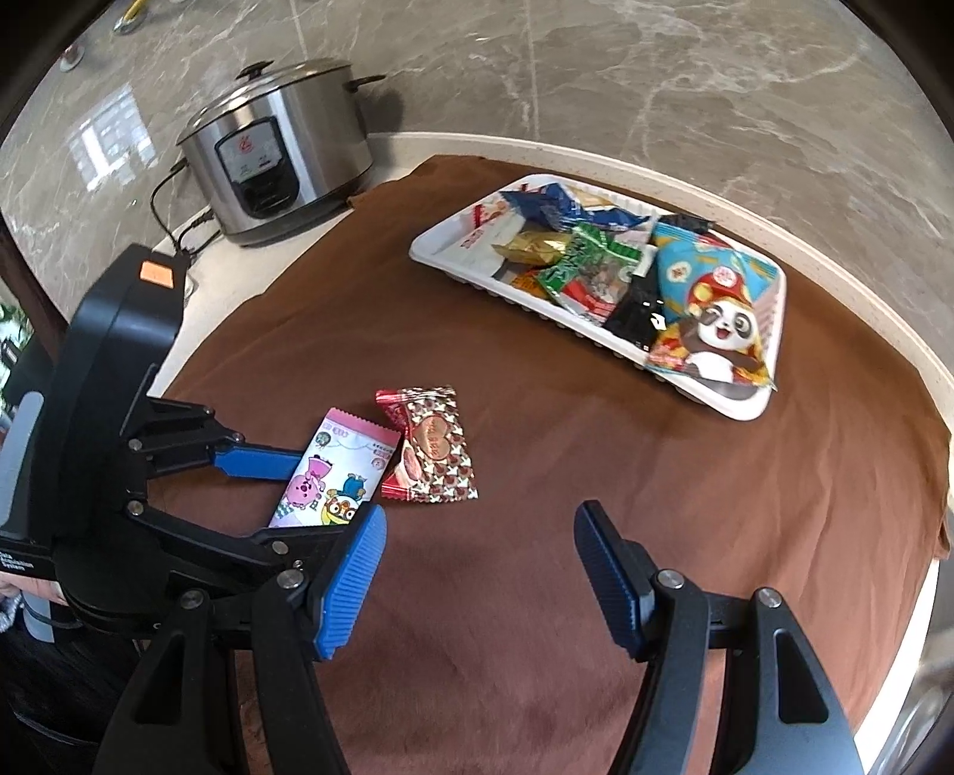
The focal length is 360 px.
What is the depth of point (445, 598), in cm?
15.4
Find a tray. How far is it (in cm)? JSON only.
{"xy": [740, 402], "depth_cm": 16.0}
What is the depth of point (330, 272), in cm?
30.3
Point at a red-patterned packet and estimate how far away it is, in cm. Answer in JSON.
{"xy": [432, 472], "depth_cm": 17.4}
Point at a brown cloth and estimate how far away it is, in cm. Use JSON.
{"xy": [482, 657], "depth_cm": 13.7}
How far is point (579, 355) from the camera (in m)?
0.22
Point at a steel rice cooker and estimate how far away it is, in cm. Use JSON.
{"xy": [276, 152], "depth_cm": 27.7}
